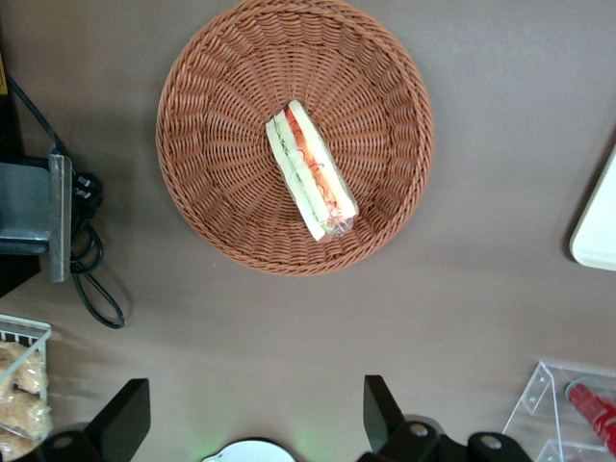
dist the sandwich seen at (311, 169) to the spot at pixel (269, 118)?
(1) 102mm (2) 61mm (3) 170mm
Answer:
1
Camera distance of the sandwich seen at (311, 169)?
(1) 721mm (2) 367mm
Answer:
2
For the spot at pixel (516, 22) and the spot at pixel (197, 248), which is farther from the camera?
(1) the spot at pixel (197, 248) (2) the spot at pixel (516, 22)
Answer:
1
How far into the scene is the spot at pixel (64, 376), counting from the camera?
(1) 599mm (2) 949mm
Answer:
1
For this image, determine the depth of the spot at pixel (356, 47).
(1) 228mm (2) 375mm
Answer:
2
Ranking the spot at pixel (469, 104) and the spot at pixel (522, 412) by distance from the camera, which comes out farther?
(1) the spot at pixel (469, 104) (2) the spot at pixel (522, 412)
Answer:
2
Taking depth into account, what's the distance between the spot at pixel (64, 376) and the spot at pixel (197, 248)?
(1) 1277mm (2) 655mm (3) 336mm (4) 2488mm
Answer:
3
